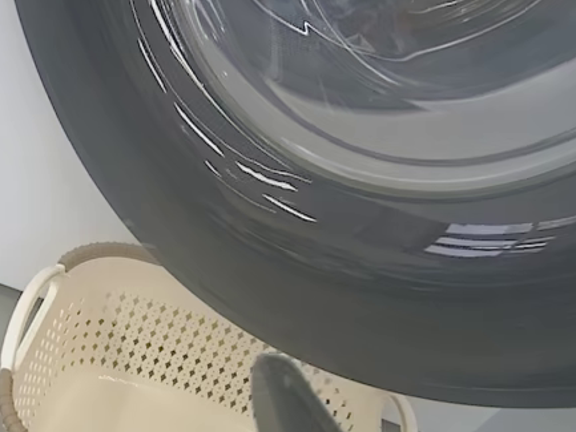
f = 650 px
Q: What is the depth value of the spot at (125, 359)?
A: 22.5 inches from the camera.
Q: What is the depth value of the spot at (80, 216)?
A: 20.5 inches from the camera.
Q: What is the depth value of the spot at (343, 331)?
A: 14.9 inches from the camera.
Q: What is the depth value of the spot at (31, 351)?
A: 17.1 inches from the camera.
Q: What is the depth value of the spot at (136, 20)?
A: 15.8 inches from the camera.
Q: What is the depth value of the spot at (33, 336)?
A: 17.1 inches from the camera.
Q: If I'm looking through this camera, how far away is the spot at (35, 263)?
A: It's roughly 21.8 inches from the lens.
